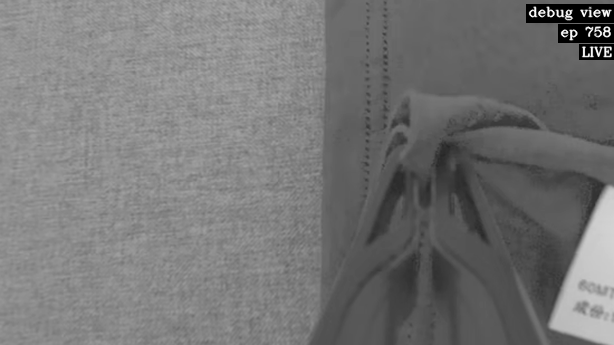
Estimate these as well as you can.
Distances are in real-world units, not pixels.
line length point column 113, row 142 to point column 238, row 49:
4.4 centimeters.
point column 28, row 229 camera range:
17.1 centimeters.
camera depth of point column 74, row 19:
18.0 centimeters.
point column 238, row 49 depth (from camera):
16.3 centimeters.
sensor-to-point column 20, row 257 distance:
17.1 centimeters.
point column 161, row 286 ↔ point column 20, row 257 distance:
4.3 centimeters.
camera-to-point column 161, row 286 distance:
15.8 centimeters.
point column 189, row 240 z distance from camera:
15.8 centimeters.
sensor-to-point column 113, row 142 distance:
16.8 centimeters.
